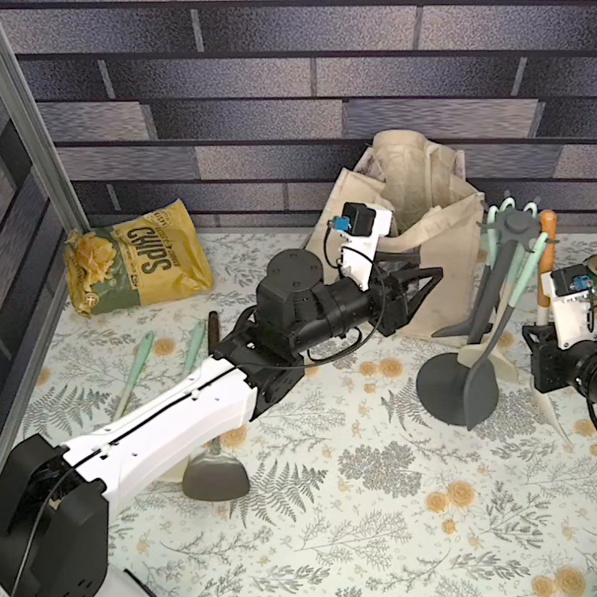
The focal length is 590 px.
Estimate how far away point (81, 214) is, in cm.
123.8
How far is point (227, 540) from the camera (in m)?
0.844
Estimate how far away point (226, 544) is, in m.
0.843
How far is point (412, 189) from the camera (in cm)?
111.6
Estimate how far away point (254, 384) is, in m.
0.575
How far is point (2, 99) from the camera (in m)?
0.991
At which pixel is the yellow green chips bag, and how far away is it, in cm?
(160, 254), 109.7 cm
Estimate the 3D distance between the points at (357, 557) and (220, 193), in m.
0.732
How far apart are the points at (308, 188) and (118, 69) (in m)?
0.409
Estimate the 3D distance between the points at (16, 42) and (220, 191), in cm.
42.7
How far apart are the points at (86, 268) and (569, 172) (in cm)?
94.4
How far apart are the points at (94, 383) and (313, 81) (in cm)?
64.5
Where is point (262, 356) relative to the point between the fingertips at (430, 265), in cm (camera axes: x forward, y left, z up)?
-10.9, 19.2, -9.8
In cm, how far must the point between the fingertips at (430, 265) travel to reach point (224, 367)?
28.5
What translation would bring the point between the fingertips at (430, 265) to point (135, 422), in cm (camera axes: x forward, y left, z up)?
-21.3, 29.0, -14.2
